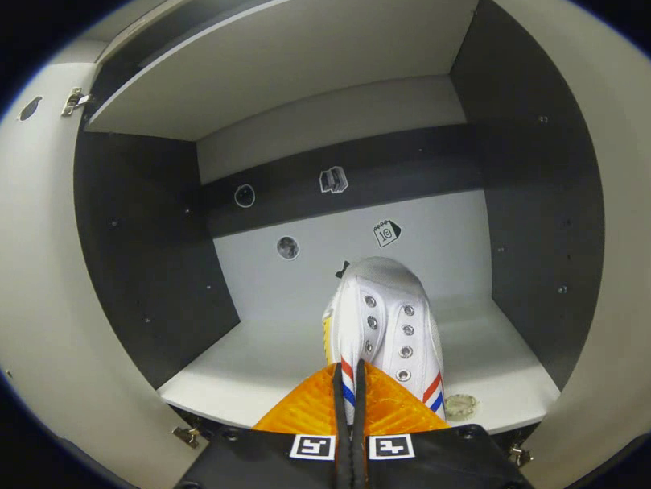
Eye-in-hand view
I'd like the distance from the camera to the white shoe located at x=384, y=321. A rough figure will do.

6 inches

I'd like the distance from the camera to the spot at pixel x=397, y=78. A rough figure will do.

12 inches

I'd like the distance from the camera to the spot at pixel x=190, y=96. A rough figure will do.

10 inches

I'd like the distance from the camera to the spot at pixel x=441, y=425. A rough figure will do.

3 inches

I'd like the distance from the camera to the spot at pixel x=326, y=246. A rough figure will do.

16 inches

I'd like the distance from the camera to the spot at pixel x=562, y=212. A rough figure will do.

5 inches

